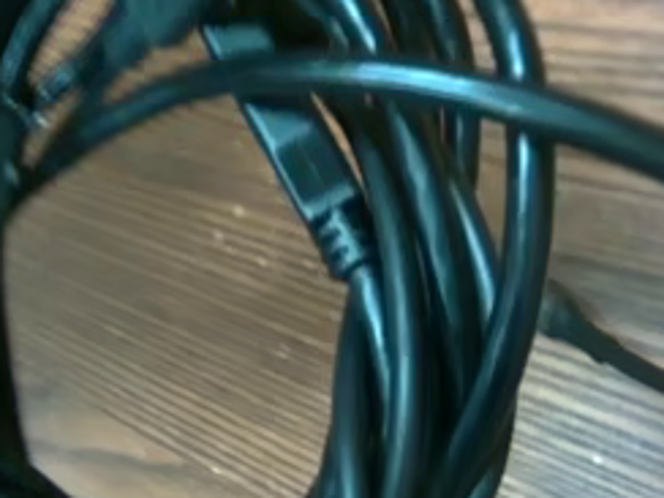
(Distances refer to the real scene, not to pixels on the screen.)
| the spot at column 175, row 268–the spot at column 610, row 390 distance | 14.2 cm |
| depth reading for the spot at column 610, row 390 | 21.1 cm |
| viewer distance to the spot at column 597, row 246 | 22.0 cm |
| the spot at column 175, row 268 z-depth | 28.9 cm |
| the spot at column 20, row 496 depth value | 12.3 cm |
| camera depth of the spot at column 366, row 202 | 10.9 cm |
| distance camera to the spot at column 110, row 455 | 28.6 cm |
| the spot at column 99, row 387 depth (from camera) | 29.6 cm |
